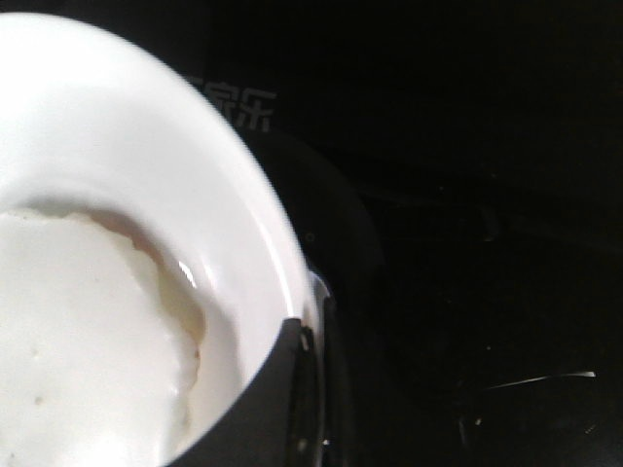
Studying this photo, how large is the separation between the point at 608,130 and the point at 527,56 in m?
0.034

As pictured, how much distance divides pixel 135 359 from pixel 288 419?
72 mm

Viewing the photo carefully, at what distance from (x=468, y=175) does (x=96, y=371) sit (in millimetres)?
127

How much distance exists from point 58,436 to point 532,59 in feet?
0.584

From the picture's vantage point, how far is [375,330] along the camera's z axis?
0.166 meters

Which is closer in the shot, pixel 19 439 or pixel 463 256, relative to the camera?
pixel 19 439

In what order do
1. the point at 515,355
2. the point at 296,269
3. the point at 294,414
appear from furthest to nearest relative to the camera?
the point at 515,355
the point at 296,269
the point at 294,414

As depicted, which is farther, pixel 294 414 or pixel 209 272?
pixel 209 272

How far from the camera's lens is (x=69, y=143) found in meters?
0.137

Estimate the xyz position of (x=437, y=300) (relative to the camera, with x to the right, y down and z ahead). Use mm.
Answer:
(43, 26, 161)

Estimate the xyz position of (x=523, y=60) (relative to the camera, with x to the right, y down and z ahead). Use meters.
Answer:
(0.069, -0.052, 0.155)

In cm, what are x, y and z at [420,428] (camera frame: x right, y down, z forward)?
(1.6, 2.9, 6.9)

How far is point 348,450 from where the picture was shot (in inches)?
2.51

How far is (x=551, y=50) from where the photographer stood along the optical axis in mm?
153

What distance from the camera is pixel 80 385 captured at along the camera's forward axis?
0.426 feet

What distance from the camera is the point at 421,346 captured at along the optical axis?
0.533 feet

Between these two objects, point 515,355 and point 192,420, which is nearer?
point 192,420

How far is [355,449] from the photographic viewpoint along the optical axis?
6.4cm

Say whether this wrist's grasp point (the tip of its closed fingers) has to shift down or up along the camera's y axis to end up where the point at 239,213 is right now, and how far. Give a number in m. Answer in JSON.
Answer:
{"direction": "up", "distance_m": 0.034}

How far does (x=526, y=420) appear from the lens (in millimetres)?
154

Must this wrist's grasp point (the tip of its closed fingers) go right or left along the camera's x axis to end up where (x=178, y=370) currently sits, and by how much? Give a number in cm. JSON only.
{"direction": "left", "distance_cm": 3.8}

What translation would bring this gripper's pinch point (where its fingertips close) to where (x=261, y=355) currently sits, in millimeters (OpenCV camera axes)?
(-15, 3, 9)

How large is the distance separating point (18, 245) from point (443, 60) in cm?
14.3

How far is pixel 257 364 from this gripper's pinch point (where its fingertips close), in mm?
20

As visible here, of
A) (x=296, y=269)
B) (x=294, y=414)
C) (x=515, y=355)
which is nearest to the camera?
(x=294, y=414)

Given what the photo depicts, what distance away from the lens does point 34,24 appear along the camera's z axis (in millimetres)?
122

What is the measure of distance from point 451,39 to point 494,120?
3.1 cm
